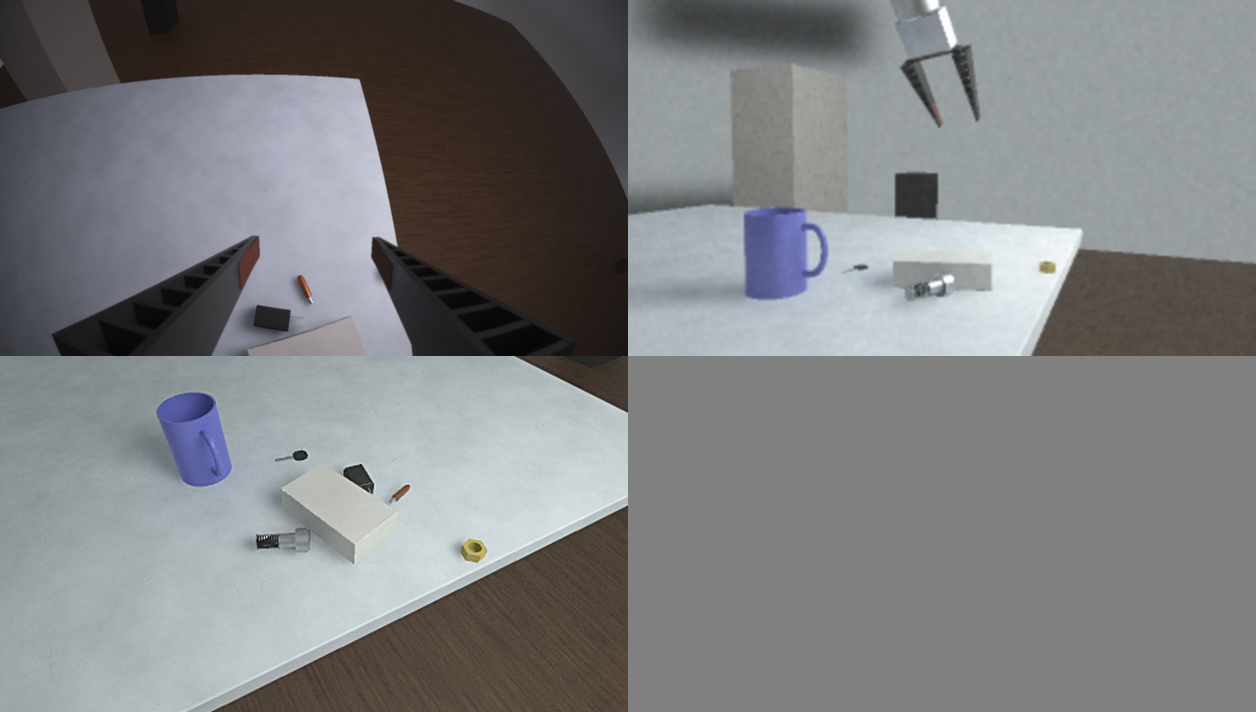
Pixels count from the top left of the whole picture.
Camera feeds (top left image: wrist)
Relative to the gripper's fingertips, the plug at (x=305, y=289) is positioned fifteen millimetres left, one hundred twenty-nine millimetres down and one hundred ninety-six millimetres forward.
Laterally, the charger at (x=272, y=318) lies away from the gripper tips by fifty-six millimetres left.
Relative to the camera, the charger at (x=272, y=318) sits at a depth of three hundred nineteen millimetres.
